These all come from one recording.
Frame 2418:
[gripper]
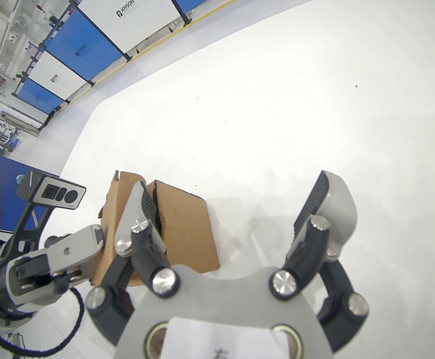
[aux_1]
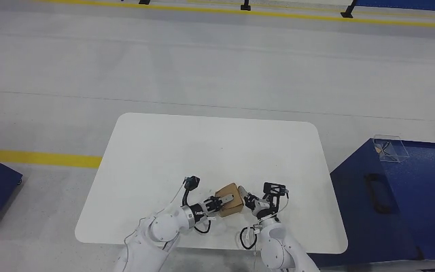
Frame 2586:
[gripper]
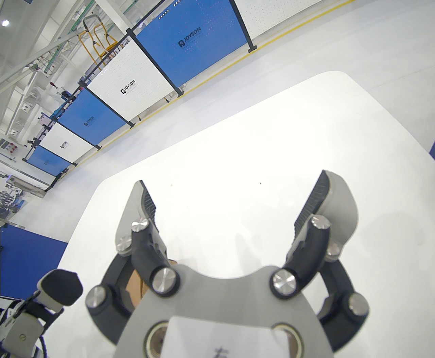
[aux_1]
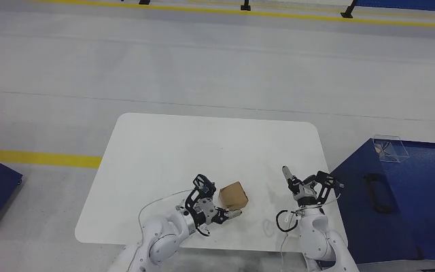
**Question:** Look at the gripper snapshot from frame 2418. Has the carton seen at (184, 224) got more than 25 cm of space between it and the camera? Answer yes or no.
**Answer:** no

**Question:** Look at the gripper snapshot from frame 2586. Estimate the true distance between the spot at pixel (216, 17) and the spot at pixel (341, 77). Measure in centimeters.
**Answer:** approximately 276.0 cm

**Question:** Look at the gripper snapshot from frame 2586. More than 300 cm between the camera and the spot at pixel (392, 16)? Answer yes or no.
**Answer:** no

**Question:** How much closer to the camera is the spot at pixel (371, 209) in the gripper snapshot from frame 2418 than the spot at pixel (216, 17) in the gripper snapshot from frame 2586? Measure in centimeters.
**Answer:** 207.6 cm

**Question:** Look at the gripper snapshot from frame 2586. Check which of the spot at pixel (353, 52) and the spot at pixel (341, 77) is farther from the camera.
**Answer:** the spot at pixel (353, 52)

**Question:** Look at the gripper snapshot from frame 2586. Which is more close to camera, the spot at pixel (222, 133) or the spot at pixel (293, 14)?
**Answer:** the spot at pixel (222, 133)

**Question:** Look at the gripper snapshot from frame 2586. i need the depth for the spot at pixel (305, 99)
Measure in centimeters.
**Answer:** approximately 36.4 cm

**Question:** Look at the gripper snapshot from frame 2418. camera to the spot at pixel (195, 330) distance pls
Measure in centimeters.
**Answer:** approximately 4.5 cm

